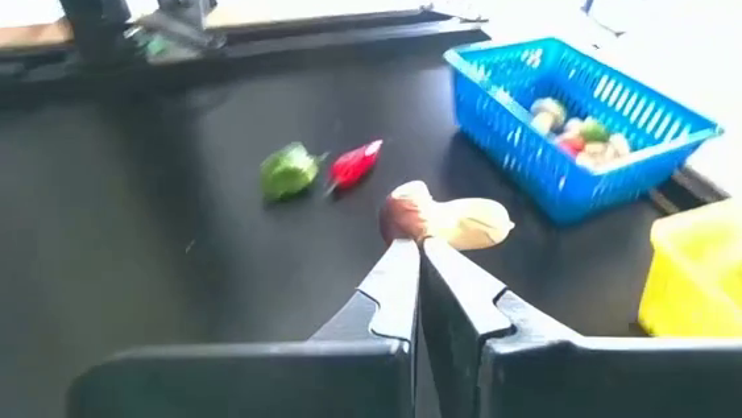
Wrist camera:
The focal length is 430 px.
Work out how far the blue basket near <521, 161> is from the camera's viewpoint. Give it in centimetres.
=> 28.7 centimetres
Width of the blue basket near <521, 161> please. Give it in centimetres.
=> 15.8 centimetres
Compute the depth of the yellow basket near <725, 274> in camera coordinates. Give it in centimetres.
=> 23.7 centimetres
